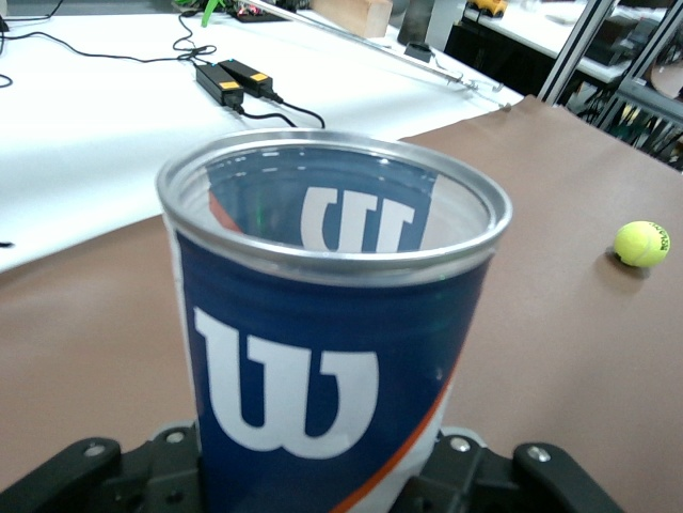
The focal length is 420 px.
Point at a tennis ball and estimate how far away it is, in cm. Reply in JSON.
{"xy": [641, 241], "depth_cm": 56.5}
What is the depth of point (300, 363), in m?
0.082
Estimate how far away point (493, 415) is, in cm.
39.1
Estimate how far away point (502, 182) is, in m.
0.697
